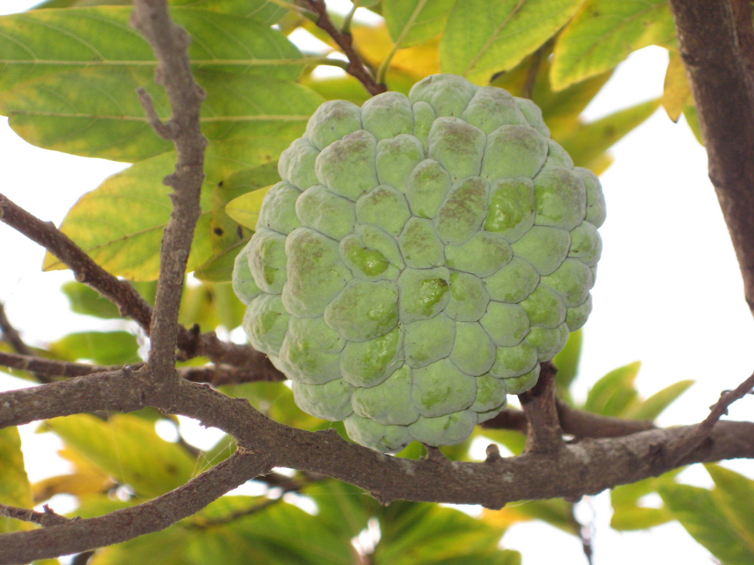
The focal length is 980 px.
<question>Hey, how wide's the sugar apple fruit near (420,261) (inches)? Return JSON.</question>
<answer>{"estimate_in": 3.3}</answer>
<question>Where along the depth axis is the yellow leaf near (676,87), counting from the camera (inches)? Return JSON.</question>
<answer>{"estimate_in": 11.5}</answer>
